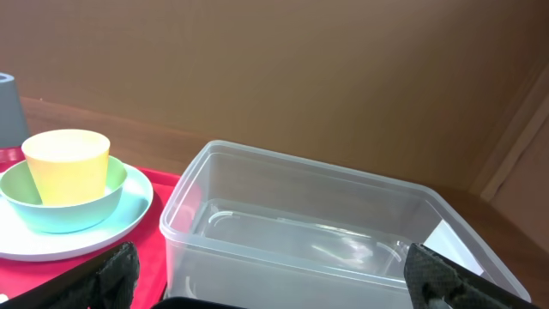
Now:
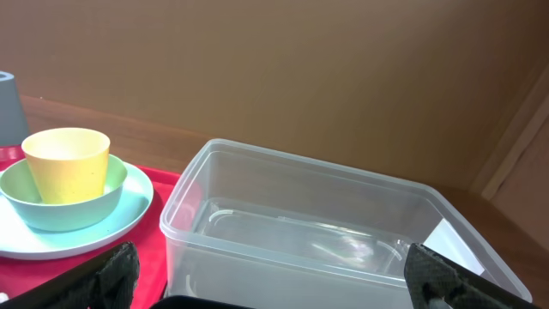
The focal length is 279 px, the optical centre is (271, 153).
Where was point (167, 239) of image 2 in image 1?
[167, 240]
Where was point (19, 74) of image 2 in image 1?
[19, 75]
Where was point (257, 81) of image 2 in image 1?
[257, 83]
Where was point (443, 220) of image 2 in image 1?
[443, 221]
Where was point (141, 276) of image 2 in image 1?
[140, 277]
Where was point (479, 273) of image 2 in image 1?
[479, 273]
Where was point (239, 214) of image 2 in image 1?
[239, 215]
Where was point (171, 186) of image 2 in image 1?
[171, 188]
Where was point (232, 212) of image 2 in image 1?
[231, 213]
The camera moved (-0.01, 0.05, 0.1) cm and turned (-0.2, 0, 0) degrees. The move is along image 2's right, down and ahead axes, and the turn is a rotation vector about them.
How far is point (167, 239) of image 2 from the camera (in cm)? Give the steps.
In image 1: (167, 240)
Lens distortion: small
Corrected for the turn = (167, 240) rotated by (0.2, 0, 0) degrees = (167, 239)
Shift in x = 167 − 167 = 0 px, too small to triangulate
Depth by eye ≈ 20.8 cm
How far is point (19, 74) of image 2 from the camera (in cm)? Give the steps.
In image 1: (19, 75)
Lens distortion: small
Corrected for the turn = (19, 75) rotated by (0.2, 0, 0) degrees = (19, 74)
Shift in x = 19 − 19 = 0 px, too small to triangulate
Depth by eye ≈ 57.3 cm
